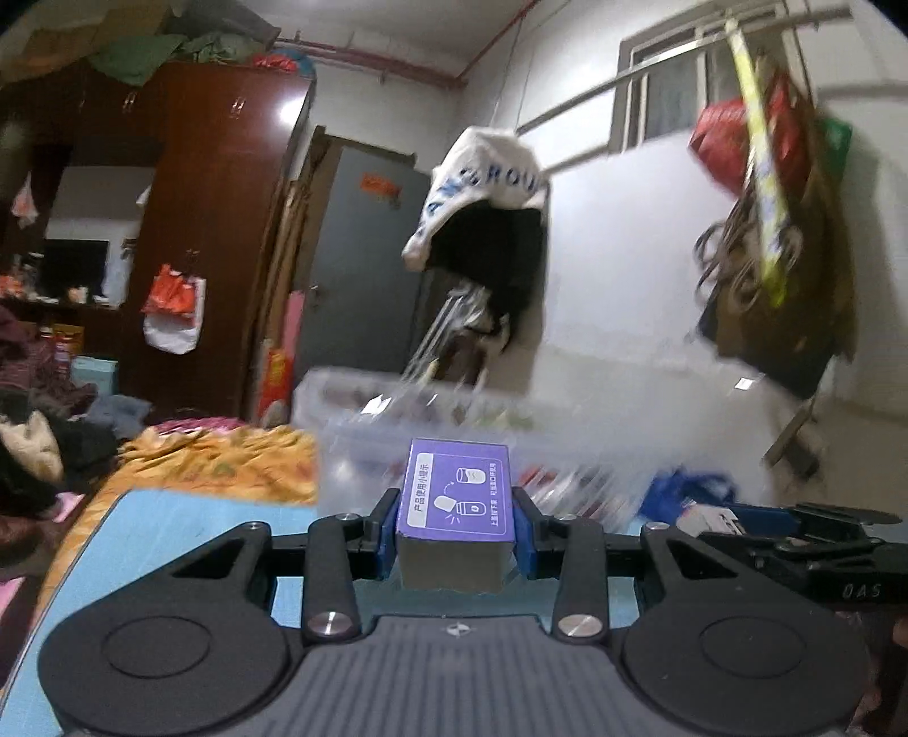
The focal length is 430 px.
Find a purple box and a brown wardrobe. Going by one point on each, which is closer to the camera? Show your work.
Purple box: at (455, 523), depth ≈ 12.5 cm
Brown wardrobe: at (219, 128), depth ≈ 175.9 cm
Depths: 12.5 < 175.9
Closer: purple box
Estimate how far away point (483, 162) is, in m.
1.312
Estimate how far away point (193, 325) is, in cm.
195.0
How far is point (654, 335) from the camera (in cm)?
96.2
